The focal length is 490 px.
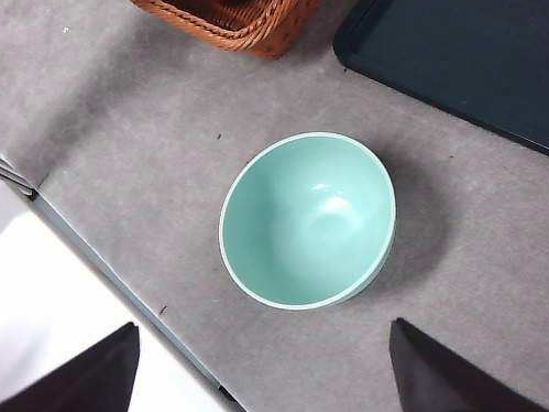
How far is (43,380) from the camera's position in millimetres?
91

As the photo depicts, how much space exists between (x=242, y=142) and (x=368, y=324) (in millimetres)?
189

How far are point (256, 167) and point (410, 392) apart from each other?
0.255 metres

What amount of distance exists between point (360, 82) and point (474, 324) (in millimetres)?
205

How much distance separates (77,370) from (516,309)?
27.5cm

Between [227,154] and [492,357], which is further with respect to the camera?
[227,154]

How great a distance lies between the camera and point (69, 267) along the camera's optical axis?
0.458m

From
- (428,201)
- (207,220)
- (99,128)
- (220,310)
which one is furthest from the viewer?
(99,128)

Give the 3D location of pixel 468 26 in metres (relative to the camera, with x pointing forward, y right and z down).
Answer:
(0.377, 0.144, -0.133)

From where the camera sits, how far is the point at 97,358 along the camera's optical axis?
9.9 cm

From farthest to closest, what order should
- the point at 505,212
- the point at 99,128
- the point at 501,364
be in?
the point at 99,128, the point at 505,212, the point at 501,364

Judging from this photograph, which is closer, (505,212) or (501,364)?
(501,364)

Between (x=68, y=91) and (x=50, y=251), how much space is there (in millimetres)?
190

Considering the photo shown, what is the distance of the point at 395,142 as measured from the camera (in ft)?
1.217

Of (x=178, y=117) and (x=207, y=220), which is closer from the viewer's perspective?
(x=207, y=220)

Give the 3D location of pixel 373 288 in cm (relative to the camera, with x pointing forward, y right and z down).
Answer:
(33.9, 6.8, 5.6)

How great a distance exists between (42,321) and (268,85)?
295 mm

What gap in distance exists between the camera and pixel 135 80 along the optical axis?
51.6cm

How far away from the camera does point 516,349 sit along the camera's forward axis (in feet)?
0.953

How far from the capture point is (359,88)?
401 millimetres

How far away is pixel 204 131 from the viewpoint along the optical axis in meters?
0.453

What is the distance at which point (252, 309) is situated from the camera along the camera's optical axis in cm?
37.0

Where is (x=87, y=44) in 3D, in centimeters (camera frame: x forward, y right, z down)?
(57.4, -21.5, -18.6)
